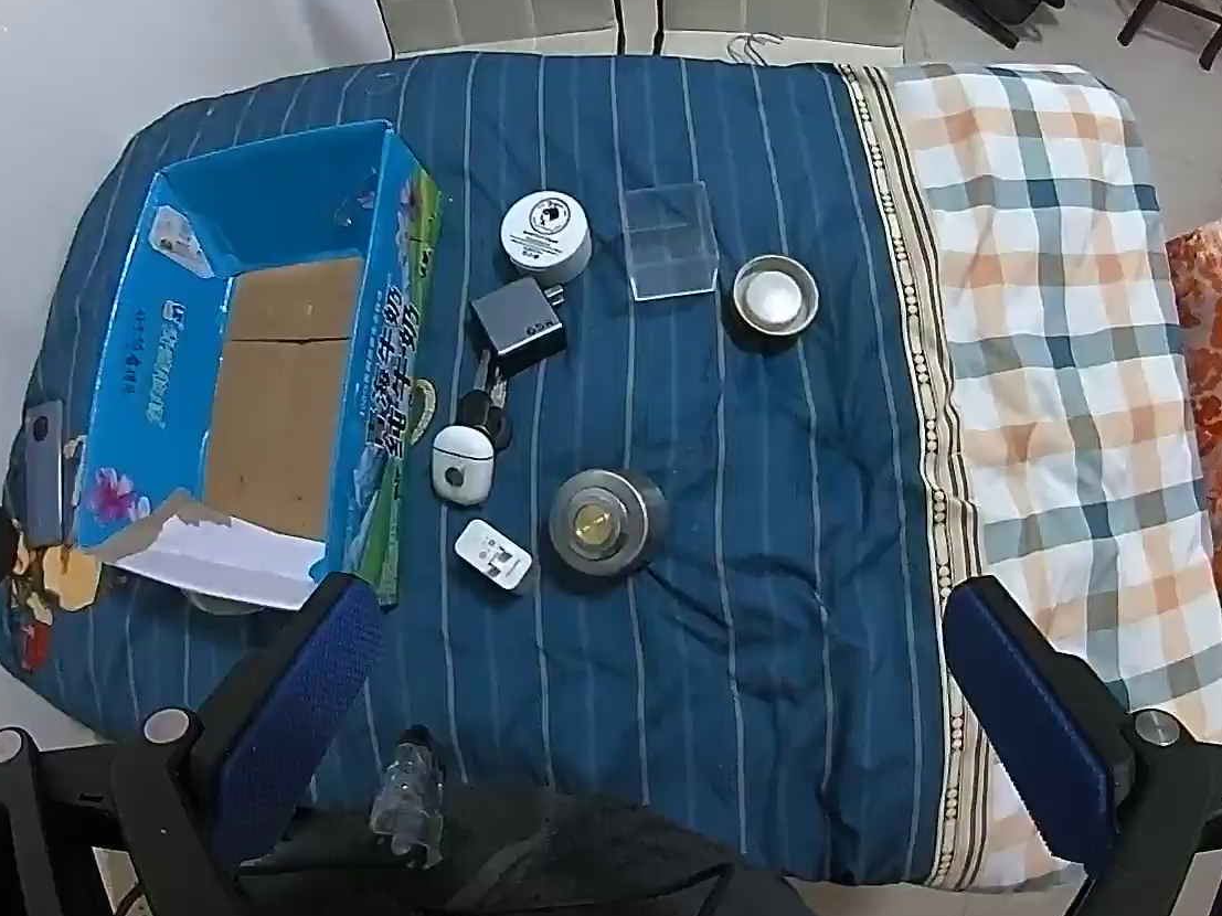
After a pan to centre the open blue cardboard box at [163, 319] that goes twice as far as needed, on which side of centre does the open blue cardboard box at [163, 319] end up, left or right?
right
To bring the open blue cardboard box at [163, 319] to the middle of the view, should the viewport pan right or left?
left
